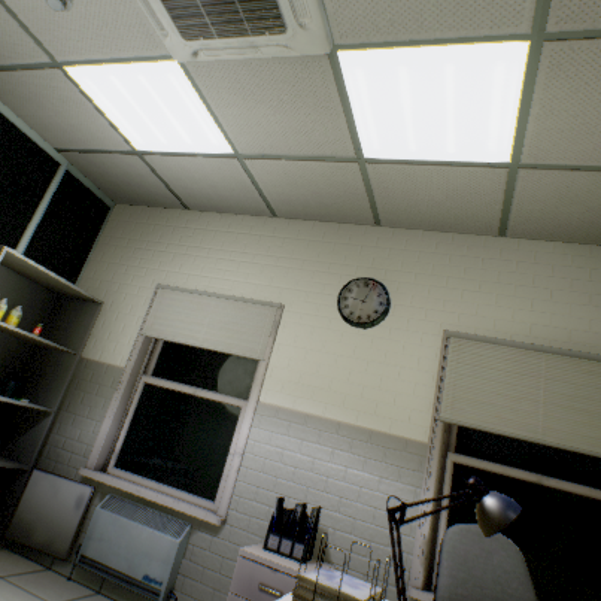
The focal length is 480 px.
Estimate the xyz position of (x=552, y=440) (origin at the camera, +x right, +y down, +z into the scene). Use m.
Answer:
(1.64, 0.89, 3.31)

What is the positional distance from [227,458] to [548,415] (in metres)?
2.39

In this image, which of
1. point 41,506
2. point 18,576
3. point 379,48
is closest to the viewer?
point 379,48

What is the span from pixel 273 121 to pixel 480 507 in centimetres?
256

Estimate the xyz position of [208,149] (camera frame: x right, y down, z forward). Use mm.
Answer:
(-748, -1224, 3708)

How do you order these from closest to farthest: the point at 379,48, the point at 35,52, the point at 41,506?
the point at 379,48 → the point at 35,52 → the point at 41,506

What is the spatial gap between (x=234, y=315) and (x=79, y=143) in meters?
2.10

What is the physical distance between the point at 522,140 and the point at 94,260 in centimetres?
422

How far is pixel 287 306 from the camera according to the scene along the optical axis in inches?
167

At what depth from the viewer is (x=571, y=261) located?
371 cm

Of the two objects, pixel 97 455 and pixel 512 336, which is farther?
pixel 97 455

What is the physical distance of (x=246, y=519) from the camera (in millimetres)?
3709

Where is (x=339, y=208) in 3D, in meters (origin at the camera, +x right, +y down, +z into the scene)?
(0.33, -0.82, 4.09)

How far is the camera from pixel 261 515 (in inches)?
145

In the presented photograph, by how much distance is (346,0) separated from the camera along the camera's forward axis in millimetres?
2156

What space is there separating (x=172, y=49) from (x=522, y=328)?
10.2 ft

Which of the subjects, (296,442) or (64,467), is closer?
(296,442)

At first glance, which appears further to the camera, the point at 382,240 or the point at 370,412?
the point at 382,240

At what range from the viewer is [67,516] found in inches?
157

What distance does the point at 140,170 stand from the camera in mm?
4325

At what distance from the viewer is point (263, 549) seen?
3.25m

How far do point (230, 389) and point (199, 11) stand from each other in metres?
3.01

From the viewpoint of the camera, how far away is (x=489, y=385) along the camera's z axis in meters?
3.52
